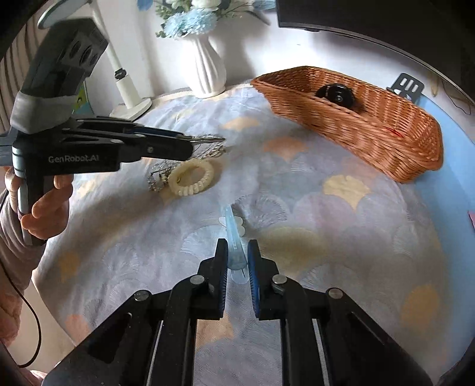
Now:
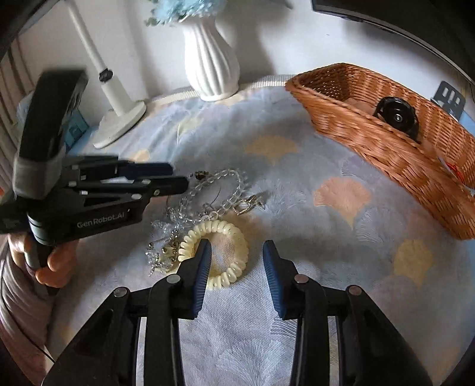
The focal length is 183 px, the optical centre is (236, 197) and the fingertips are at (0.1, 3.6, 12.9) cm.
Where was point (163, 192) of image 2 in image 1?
[156, 152]
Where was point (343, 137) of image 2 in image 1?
[291, 114]
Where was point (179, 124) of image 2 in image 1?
[178, 113]
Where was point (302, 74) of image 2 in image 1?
[268, 74]
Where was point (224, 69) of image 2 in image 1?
[214, 73]
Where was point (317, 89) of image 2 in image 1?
[278, 84]
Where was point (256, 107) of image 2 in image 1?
[236, 101]
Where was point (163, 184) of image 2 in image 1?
[159, 142]
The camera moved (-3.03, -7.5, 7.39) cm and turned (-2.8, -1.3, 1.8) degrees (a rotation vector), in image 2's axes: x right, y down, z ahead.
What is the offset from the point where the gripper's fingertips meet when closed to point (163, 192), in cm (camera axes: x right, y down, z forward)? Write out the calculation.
In image 1: (156, 152)
Lens distortion: too large to triangulate
Depth ≈ 15.4 cm
Right of the camera ≈ -6.5 cm
Down from the camera ≈ -0.4 cm
From the fingertips = (right, down, depth) - fingertips = (-6.5, -0.4, 15.4) - (0.1, 3.6, 12.9) = (-6.6, -4.0, 2.5) cm
Between the fingers? no
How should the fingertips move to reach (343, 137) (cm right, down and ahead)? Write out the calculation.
In image 1: (291, 114)
Lens distortion: too large to triangulate
Depth ≈ 16.6 cm
Right of the camera ≈ 11.5 cm
Down from the camera ≈ -6.5 cm
From the fingertips = (right, down, depth) - fingertips = (11.5, -6.5, 16.6) - (0.1, 3.6, 12.9) = (11.4, -10.1, 3.7) cm
Between the fingers? no
